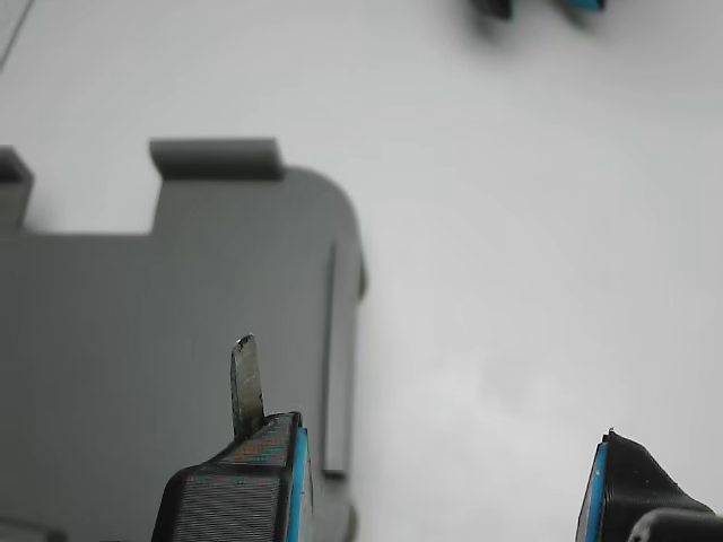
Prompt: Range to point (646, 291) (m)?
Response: The depth is 0.339 meters.

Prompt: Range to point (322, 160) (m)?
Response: The depth is 0.376 meters.

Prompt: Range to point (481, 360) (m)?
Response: The depth is 0.332 meters.

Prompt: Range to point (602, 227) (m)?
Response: The depth is 0.353 meters.

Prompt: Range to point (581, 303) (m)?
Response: The depth is 0.339 meters.

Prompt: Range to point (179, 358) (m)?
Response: The depth is 0.281 meters.

